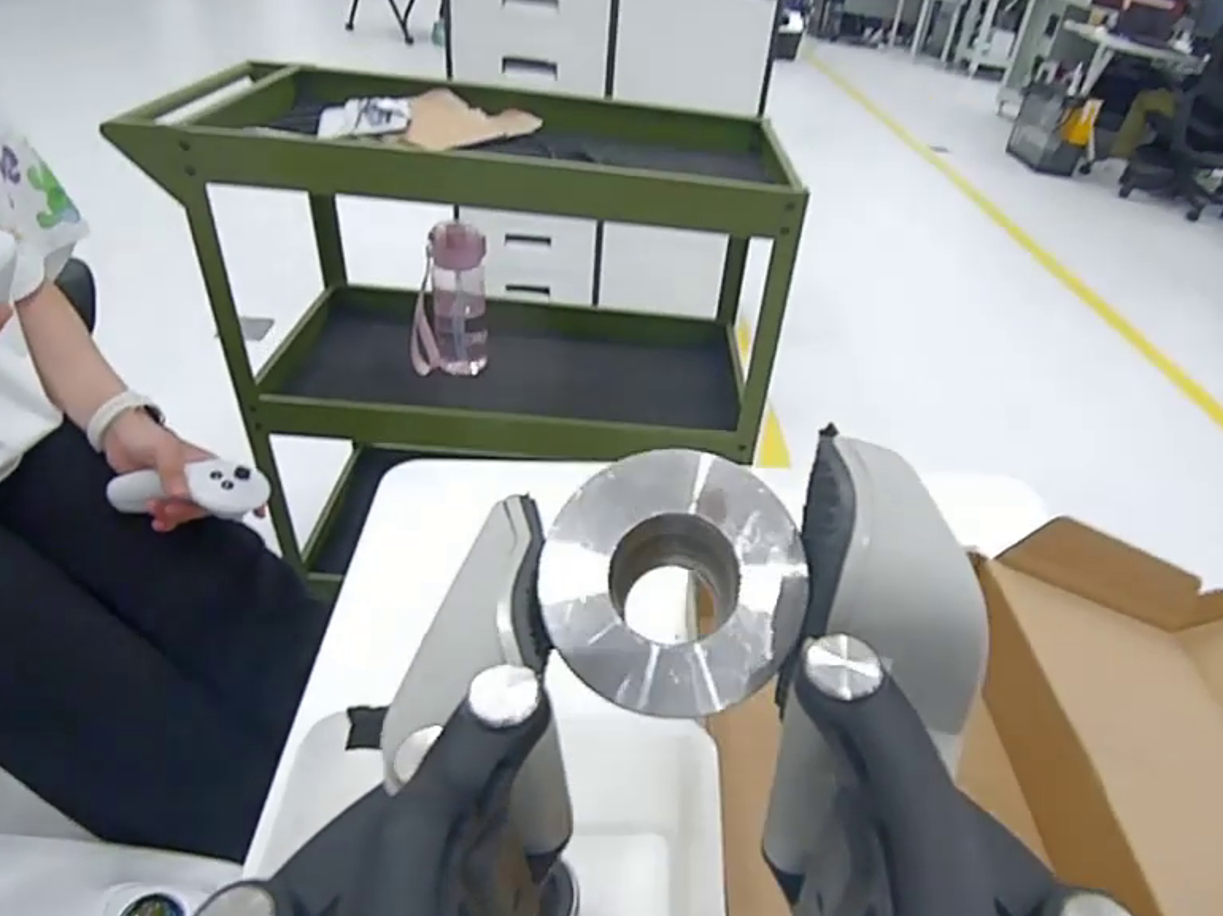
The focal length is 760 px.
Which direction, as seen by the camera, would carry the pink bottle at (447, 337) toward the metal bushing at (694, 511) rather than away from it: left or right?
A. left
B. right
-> B
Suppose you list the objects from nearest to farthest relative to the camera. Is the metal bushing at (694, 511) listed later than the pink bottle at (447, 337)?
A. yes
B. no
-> B
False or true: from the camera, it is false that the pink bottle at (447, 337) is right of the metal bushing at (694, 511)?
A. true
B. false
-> A
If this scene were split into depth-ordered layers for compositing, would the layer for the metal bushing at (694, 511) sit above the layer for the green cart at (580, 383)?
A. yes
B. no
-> A
